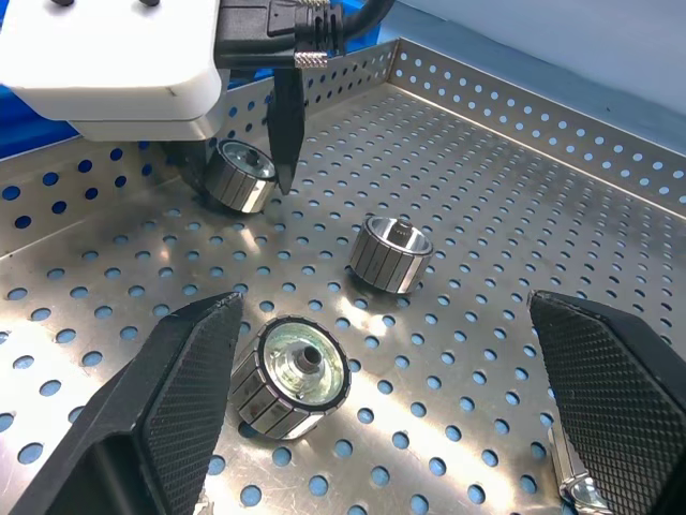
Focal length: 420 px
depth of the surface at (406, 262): 0.198 m
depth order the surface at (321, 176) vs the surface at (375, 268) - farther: The surface at (321, 176)
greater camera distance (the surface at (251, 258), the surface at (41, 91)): The surface at (251, 258)
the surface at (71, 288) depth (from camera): 0.175 m
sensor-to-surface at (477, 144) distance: 0.369 m
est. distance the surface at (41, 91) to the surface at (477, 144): 0.333 m
